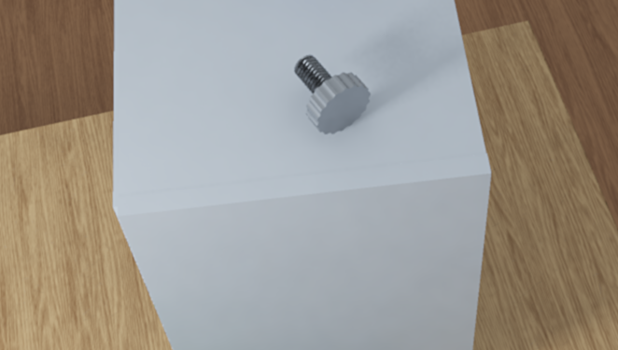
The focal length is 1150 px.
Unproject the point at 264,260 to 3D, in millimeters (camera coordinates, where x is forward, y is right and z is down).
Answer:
(915, -35, 68)

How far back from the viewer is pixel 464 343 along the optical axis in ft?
3.55

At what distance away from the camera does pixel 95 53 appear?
2.36 metres

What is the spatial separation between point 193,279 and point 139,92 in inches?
6.17

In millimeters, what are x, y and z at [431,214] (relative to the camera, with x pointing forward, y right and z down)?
(877, 94, 30)

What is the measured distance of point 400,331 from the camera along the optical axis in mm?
1047

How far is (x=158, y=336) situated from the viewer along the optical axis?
1.23 meters

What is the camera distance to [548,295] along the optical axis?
4.015 ft

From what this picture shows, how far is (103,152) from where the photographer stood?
1.37 m

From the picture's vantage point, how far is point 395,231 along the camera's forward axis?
0.89 m

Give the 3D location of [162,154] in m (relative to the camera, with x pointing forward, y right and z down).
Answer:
(0.868, -0.110, -0.016)

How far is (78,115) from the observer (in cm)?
227.7

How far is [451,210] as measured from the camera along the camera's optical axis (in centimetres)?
87.5
